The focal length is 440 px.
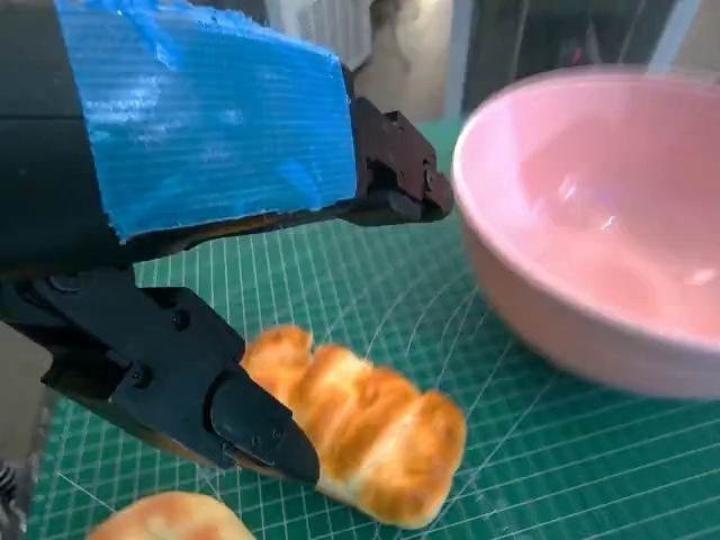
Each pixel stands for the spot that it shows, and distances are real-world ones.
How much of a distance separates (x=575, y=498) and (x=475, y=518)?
4.5 centimetres

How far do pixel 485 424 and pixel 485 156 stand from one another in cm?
13.8

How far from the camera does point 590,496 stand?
190 mm

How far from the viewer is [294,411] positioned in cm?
18.4

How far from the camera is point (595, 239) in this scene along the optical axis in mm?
280

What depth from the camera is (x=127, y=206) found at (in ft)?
0.178

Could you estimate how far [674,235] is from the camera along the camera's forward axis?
0.872 ft

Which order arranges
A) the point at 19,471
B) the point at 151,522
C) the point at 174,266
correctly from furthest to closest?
1. the point at 174,266
2. the point at 19,471
3. the point at 151,522

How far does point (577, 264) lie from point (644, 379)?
0.116 meters

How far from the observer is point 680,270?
0.257 m

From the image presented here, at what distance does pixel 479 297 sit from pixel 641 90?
6.07 inches

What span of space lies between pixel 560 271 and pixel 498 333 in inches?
2.28

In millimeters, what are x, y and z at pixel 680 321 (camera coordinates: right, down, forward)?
(176, 26, 238)

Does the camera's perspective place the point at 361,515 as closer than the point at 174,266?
Yes

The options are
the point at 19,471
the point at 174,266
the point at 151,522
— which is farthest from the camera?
the point at 174,266

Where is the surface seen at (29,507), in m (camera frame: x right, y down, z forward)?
(-0.150, 0.108, 0.200)

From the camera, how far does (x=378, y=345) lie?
0.815 feet

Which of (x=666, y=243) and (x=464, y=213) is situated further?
(x=666, y=243)

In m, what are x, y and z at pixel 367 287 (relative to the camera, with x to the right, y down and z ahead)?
(0.005, 0.009, 0.277)

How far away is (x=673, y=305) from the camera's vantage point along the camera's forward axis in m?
0.246

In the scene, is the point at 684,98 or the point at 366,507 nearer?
the point at 366,507

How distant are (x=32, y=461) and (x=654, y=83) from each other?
39.1 centimetres

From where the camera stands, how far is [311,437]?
176 millimetres
